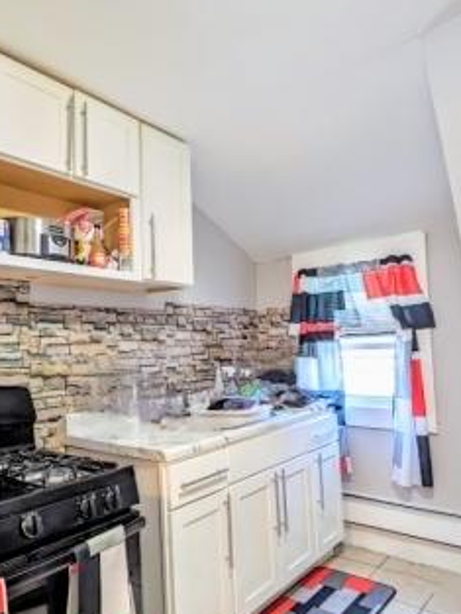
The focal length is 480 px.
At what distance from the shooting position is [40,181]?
6.18 feet

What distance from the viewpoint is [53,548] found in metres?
1.06

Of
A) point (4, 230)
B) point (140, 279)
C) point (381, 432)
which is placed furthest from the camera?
point (381, 432)

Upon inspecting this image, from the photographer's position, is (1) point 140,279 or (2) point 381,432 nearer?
(1) point 140,279

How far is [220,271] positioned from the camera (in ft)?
10.8

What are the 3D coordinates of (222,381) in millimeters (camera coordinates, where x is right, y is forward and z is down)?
(-69, 2991, 472)

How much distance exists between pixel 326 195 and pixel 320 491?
67.3 inches

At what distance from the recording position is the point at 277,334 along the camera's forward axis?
3.57 m

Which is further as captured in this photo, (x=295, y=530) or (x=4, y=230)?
(x=295, y=530)

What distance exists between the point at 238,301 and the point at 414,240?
1182 millimetres

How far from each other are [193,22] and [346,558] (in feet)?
9.66

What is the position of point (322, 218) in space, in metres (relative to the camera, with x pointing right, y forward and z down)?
(0.56, 3.13, -0.55)

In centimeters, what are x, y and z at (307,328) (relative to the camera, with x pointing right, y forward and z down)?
(49, 334, 15)

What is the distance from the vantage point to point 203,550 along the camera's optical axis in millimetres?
1829

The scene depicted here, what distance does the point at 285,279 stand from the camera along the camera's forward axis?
3565 mm

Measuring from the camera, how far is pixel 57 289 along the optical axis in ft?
6.93

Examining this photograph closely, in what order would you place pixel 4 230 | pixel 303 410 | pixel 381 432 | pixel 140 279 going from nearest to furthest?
pixel 4 230
pixel 140 279
pixel 303 410
pixel 381 432

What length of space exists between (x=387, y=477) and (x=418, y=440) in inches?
14.0

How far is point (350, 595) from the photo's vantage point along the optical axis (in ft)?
8.20

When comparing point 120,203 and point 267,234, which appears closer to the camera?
point 120,203

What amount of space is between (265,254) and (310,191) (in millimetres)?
723

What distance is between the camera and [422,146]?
2.49m

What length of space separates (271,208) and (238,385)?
115cm
